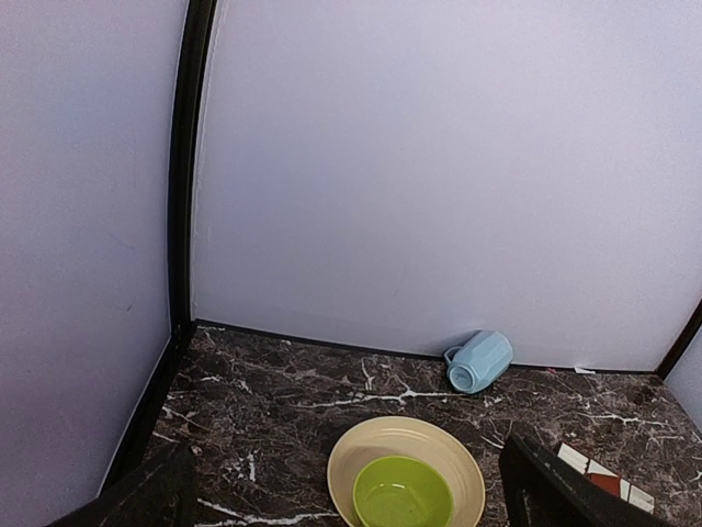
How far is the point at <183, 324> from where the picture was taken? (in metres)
Approximately 0.612 m.
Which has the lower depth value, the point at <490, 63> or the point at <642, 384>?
The point at <490, 63>.
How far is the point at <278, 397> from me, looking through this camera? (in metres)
Approximately 0.501 m.
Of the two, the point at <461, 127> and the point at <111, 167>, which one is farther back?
The point at <461, 127>.
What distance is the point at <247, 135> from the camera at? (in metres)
Approximately 0.493 m.
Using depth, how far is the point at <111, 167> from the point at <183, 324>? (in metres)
Approximately 0.357 m.
